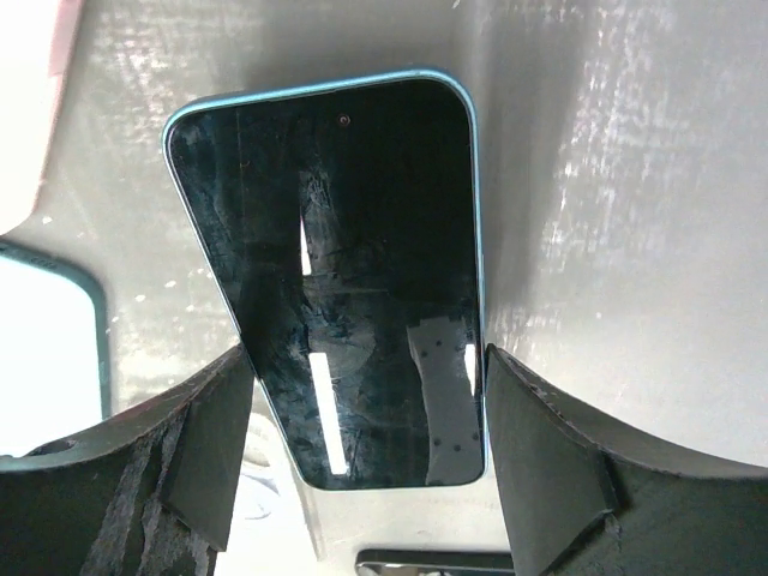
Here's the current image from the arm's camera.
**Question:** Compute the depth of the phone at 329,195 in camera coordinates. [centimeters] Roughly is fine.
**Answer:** 11 cm

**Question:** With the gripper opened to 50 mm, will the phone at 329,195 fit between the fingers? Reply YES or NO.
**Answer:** NO

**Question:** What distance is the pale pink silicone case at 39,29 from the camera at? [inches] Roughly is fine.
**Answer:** 4 in

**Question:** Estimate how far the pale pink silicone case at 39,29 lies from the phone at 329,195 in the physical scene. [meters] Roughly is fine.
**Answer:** 0.08 m

